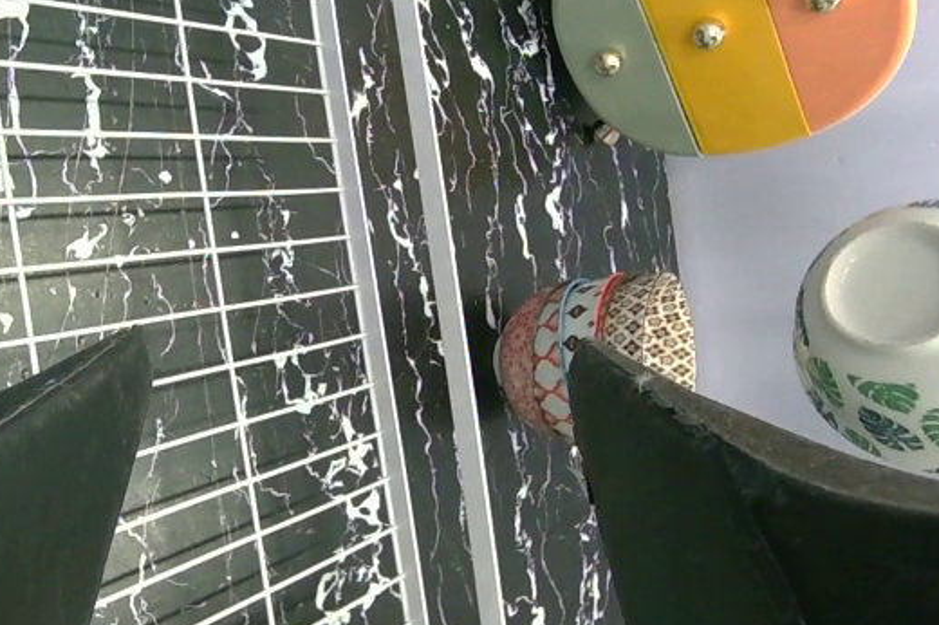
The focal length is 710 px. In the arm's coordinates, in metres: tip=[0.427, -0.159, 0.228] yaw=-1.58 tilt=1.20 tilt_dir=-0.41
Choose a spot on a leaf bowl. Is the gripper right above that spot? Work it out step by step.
Leaf bowl: pixel (882, 336)
Going straight down, the gripper lands at: (11, 357)
Gap right in the image: about 0.222 m
Gap up in the image: about 0.010 m
Image right, in the arm's axes = (cos(yaw), sin(yaw)) = (cos(-1.58), sin(-1.58)) = (-0.009, -1.000)
Image up, in the arm's axes = (-sin(yaw), cos(yaw)) = (1.000, -0.009)
Move = gap right * image right + gap up * image up = 0.222 * (-0.009, -1.000) + 0.010 * (1.000, -0.009) = (0.008, -0.222) m
Target = tip + move = (0.427, -0.159) + (0.008, -0.222) = (0.435, -0.381) m
Distance to move = sqrt(0.008^2 + (-0.222)^2) = 0.222 m
Lined up (within 0.02 m)? 0.222 >= 0.02, so no
